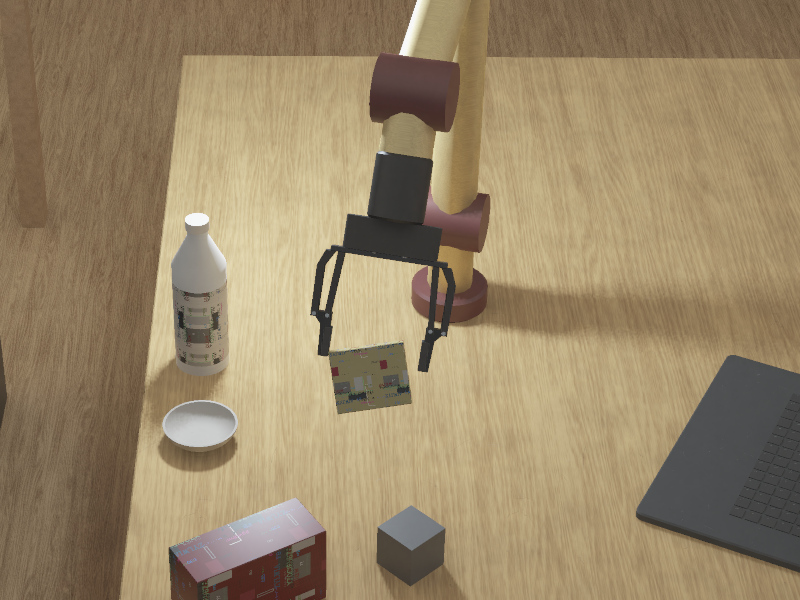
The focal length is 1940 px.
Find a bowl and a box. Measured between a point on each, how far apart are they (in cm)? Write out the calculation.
Bowl: pixel (200, 425), depth ~ 241.8 cm
Box: pixel (370, 377), depth ~ 217.5 cm
Gap across the image ~ 22.6 cm
Depth gap = 241.8 - 217.5 = 24.3 cm
Straight-line distance = sqrt(gap across the image**2 + depth gap**2) = sqrt(22.6**2 + 24.3**2) = 33.2 cm
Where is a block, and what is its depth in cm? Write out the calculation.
Position in the image: (410, 545)
Edges: (381, 524), (439, 565)
Size in pixels = sqrt((439 - 381)**2 + (565 - 524)**2) = 71 px
Real size ~ 8.4 cm
Depth = focal length * real size / size in pixels = 1940 * 8.4 / 71 = 229.5 cm
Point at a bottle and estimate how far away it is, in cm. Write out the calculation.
Position in the image: (200, 301)
Edges: (173, 295), (226, 293)
Size in pixels = sqrt((226 - 173)**2 + (295 - 293)**2) = 53 px
Real size ~ 6.7 cm
Depth = focal length * real size / size in pixels = 1940 * 6.7 / 53 = 245.2 cm
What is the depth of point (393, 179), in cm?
213.9
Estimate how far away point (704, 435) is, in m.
2.415
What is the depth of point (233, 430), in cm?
238.0
